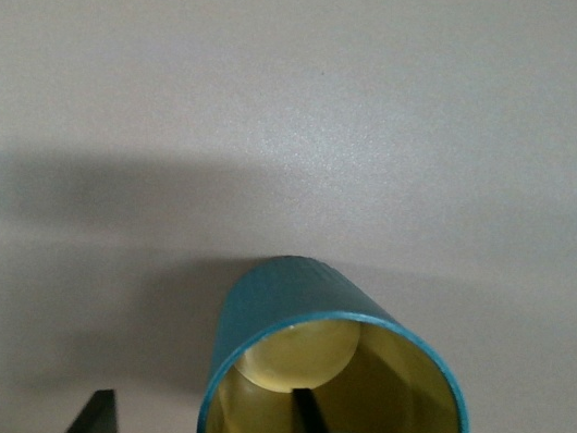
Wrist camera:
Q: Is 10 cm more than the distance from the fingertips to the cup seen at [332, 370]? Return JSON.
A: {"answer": true}
